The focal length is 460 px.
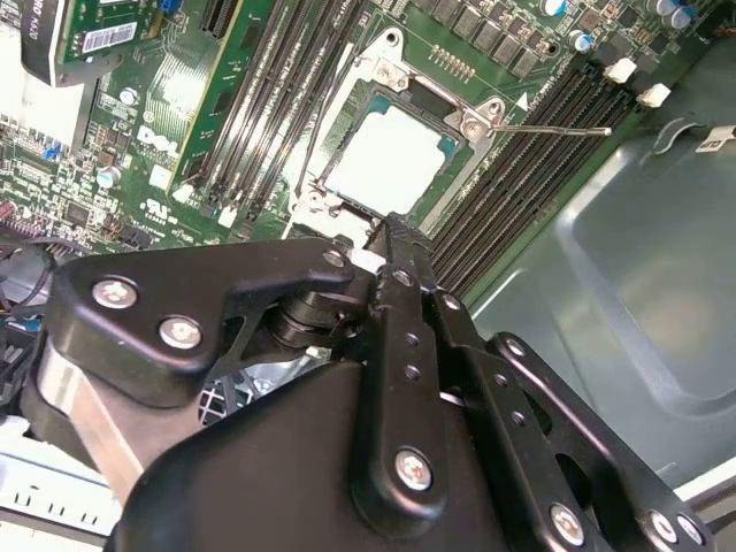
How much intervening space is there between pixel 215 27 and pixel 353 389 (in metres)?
0.17

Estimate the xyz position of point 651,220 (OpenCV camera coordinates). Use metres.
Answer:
(0.118, -0.022, 0.187)

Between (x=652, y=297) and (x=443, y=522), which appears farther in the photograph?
(x=652, y=297)

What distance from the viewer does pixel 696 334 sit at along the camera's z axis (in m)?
0.15

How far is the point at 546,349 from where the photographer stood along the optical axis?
20.6cm

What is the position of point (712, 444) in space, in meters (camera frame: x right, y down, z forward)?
(0.093, 0.046, 0.121)

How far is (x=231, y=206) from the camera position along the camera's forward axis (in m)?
0.23

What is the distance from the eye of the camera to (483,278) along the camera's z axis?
262 millimetres

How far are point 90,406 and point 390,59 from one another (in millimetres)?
181

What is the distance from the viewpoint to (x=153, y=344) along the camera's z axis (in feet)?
0.21

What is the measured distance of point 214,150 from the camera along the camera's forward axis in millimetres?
219

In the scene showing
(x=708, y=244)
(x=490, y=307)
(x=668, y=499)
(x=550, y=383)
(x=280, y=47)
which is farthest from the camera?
(x=490, y=307)

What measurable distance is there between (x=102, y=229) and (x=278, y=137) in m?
0.12

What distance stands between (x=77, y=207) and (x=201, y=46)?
11.5 cm

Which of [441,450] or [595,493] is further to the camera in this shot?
[595,493]

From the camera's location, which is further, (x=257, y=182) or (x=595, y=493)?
(x=257, y=182)

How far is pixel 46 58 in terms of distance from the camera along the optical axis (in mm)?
138

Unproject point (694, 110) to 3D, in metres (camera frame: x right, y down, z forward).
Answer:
(0.137, -0.068, 0.188)

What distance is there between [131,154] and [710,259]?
0.829 ft

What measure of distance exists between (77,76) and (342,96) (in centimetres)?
10.3

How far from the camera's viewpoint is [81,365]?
0.07 meters

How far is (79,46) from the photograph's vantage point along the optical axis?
14.1 cm

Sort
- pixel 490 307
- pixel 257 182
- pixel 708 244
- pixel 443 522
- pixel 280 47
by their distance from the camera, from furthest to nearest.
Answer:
pixel 490 307 → pixel 257 182 → pixel 280 47 → pixel 708 244 → pixel 443 522
